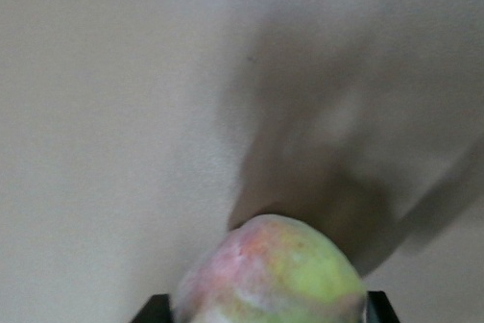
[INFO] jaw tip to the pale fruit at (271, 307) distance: 4.3 cm
